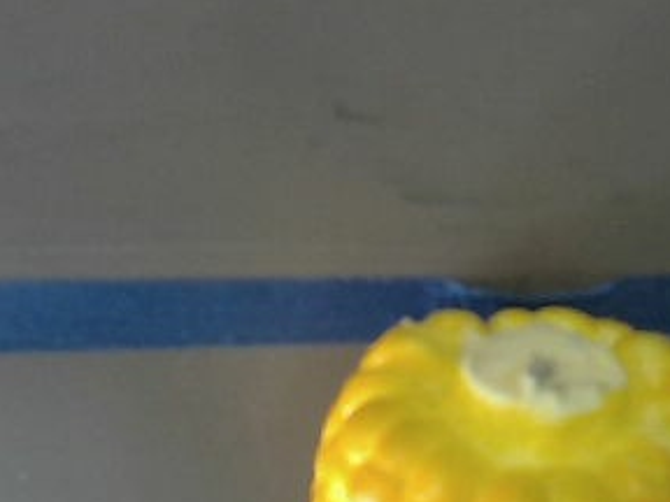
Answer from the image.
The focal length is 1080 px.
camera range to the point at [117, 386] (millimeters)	137
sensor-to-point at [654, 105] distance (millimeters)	129
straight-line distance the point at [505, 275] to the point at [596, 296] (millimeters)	14
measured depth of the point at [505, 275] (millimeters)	138
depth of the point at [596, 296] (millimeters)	142
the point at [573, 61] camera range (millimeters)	125
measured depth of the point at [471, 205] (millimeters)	132
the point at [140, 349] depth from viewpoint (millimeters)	135
